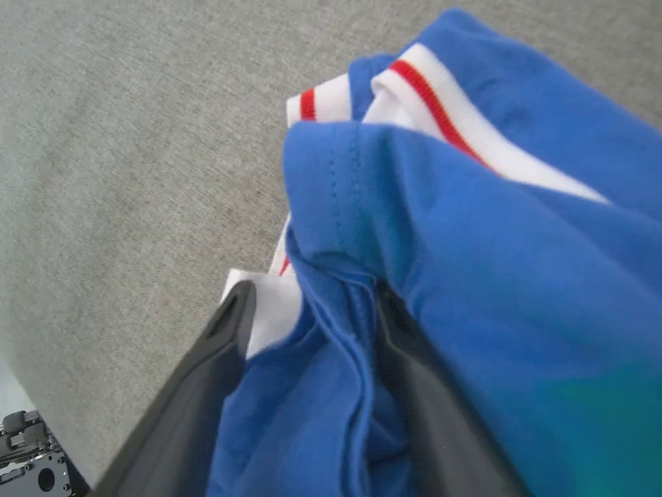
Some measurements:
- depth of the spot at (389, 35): 0.120 metres
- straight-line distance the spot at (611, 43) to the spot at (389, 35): 0.066 metres
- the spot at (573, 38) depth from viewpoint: 0.100 metres
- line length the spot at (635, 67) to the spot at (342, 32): 0.091 metres
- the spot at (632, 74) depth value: 0.094 metres
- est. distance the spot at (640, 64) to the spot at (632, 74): 0.004 metres
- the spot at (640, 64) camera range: 0.094 metres
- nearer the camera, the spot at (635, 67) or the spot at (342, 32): the spot at (635, 67)
